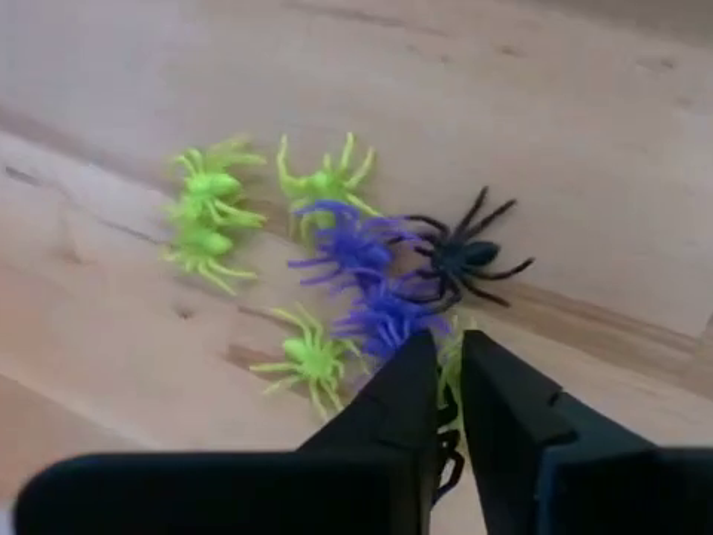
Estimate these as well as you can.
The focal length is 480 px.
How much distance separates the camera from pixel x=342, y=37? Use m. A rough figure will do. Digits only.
0.12
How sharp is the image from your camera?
It is somewhat soft and blurry.
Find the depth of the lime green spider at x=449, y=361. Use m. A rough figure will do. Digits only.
0.12
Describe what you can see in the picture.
Green, purple and black toy spiders lie on a light wooden surface, with your dark gripper reaching in from the bottom.
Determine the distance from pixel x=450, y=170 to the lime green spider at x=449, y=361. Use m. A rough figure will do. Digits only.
0.05
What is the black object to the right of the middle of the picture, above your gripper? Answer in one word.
Spider
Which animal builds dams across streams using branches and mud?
The beaver
